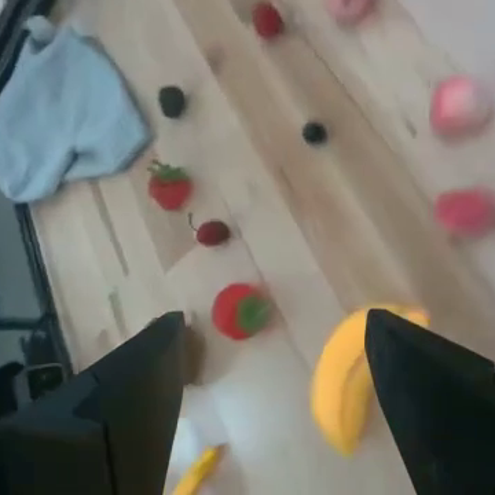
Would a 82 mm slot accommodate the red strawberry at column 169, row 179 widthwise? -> Yes
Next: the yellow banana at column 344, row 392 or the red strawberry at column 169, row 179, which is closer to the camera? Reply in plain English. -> The nearer one is the yellow banana.
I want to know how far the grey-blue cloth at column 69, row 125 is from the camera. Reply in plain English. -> The grey-blue cloth at column 69, row 125 sits about 488 mm away.
